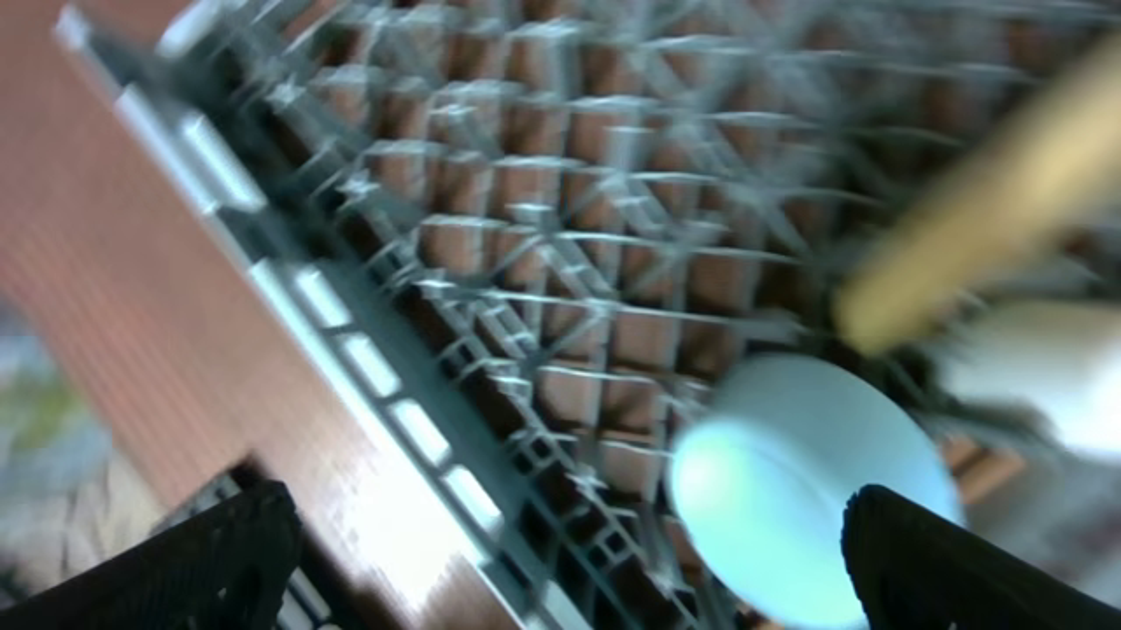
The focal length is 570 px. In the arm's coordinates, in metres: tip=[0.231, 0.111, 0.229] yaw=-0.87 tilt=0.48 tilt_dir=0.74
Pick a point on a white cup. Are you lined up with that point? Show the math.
White cup: at (799, 438)
Going straight down, the gripper lands at: (570, 385)
Gap right in the picture ≈ 0.090 m
Gap up in the picture ≈ -0.010 m
Picture right, in the arm's axes = (cos(yaw), sin(yaw)) = (cos(-0.87), sin(-0.87)) = (0.645, -0.764)
Picture up, in the arm's axes = (-sin(yaw), cos(yaw)) = (0.764, 0.645)
Move = gap right * picture right + gap up * picture up = 0.090 * (0.645, -0.764) + (-0.010) * (0.764, 0.645) = (0.050, -0.075) m
New position = tip + move = (0.231, 0.111) + (0.050, -0.075) = (0.281, 0.036) m
Length of the move = sqrt(0.050^2 + (-0.075)^2) = 0.090 m
Lined up (within 0.02 m)? 0.090 >= 0.02, so no
